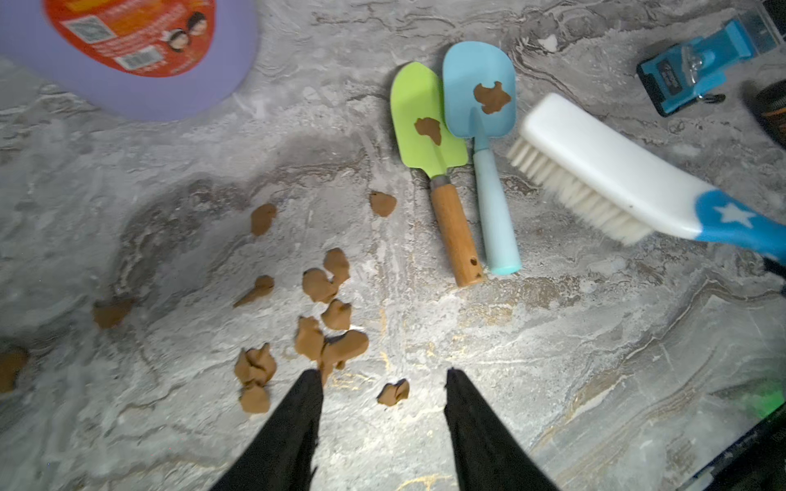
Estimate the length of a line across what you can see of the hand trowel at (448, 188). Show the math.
Actual size ≈ 18.0 cm
Endpoints: (400, 70), (482, 271)
Size in pixels = √((482 − 400)² + (271 − 70)²) = 217 px
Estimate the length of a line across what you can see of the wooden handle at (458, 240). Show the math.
Actual size ≈ 8.0 cm
Endpoints: (440, 185), (472, 284)
Size in pixels = √((472 − 440)² + (284 − 185)²) = 104 px
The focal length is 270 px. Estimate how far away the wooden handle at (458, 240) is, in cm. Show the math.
Distance from the camera = focal length × actual size ÷ size in pixels = 270 × 8.0 ÷ 104 = 20.8 cm
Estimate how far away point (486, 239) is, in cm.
23.1
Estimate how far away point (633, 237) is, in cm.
13.9
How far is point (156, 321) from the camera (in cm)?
21.0
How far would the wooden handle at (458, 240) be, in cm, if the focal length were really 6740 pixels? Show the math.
Distance from the camera = focal length × actual size ÷ size in pixels = 6740 × 8.0 ÷ 104 = 518.5 cm
